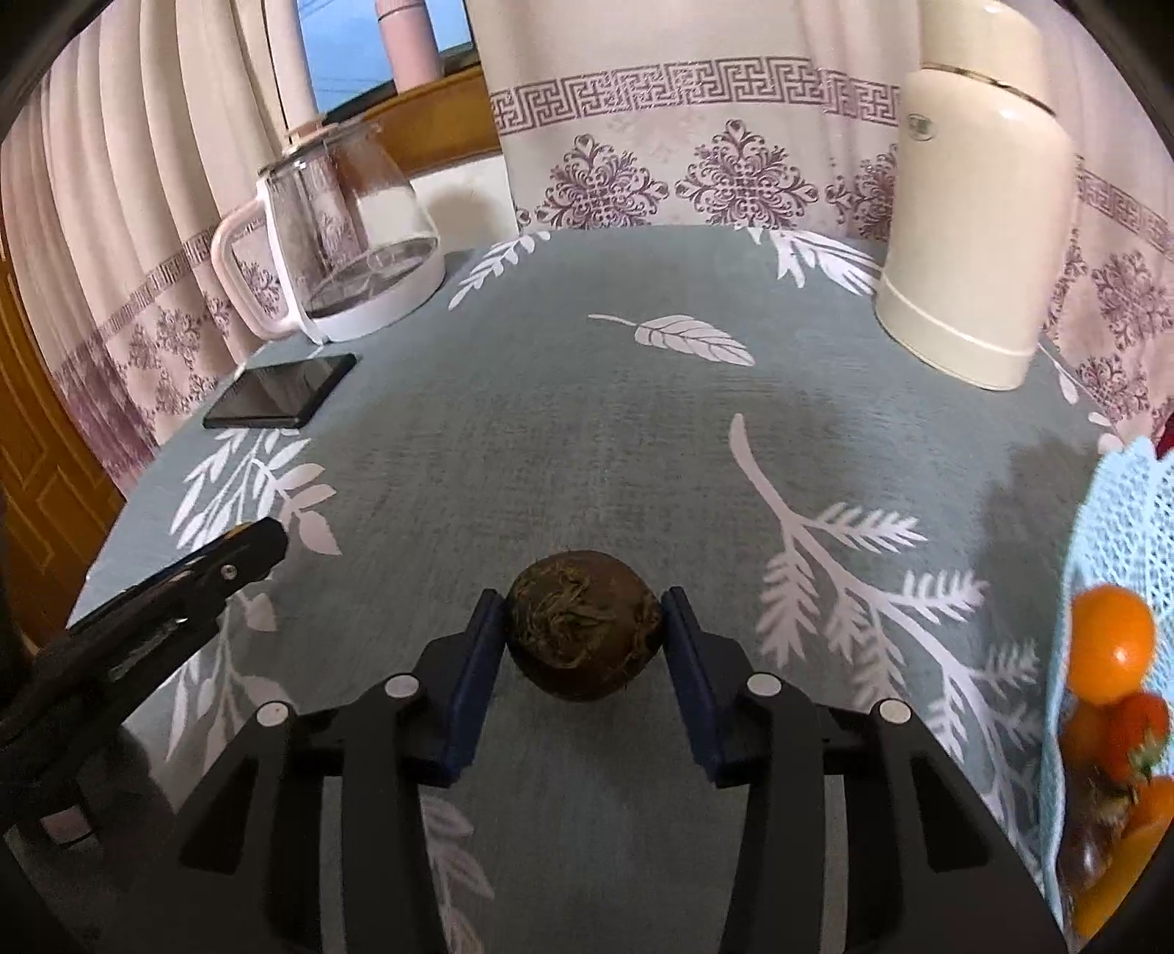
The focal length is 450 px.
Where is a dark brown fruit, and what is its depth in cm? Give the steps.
Pixel: (585, 621)
Endpoints: (510, 625), (659, 625)
Size in pixels = 659 - 510 = 149 px
Actual size: about 3.8 cm
Distance = focal length * actual size / size in pixels = 450 * 3.8 / 149 = 11.5 cm
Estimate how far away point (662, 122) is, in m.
0.340
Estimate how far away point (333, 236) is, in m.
0.301
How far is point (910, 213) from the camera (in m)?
0.175
